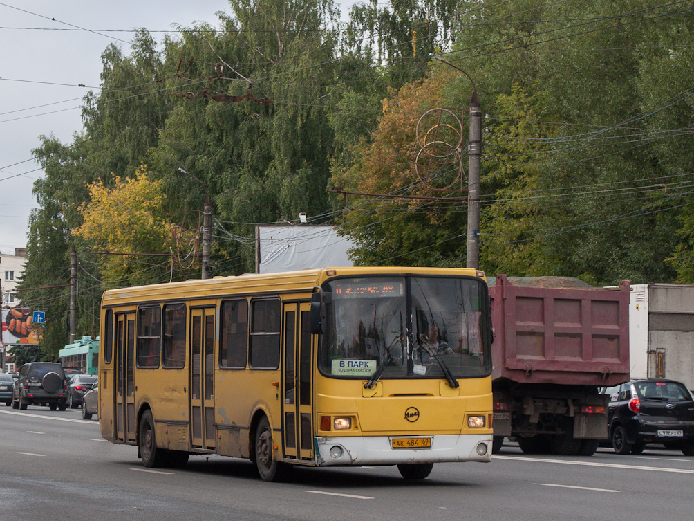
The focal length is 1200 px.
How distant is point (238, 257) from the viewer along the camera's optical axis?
62.6m

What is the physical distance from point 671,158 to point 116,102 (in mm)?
38332

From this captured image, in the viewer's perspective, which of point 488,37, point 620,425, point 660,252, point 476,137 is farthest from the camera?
point 488,37

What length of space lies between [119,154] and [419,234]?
25.4m

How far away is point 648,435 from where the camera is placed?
76.2 feet

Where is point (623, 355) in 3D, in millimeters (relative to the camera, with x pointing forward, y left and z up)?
(21142, -4856, -1666)

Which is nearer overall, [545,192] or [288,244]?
[545,192]

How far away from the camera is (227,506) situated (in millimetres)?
12499

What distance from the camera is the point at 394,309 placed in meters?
14.6

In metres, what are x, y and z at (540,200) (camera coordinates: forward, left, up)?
(43.51, -7.00, 2.18)

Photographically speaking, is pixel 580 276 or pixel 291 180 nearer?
pixel 580 276

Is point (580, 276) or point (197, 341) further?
point (580, 276)

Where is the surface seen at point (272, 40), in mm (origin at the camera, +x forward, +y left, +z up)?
(60796, 3816, 11183)

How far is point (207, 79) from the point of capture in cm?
6024

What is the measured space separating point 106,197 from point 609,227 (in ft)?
117

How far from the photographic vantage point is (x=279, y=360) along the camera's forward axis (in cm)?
1504

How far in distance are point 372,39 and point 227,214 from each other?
37.2 ft

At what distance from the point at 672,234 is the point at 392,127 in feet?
47.5

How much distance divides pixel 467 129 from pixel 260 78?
1551 cm

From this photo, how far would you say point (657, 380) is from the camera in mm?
23918

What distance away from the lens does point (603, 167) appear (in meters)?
40.3

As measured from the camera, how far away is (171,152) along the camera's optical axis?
6183cm

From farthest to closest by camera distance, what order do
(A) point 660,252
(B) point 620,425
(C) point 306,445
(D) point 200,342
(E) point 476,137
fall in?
(A) point 660,252 → (E) point 476,137 → (B) point 620,425 → (D) point 200,342 → (C) point 306,445
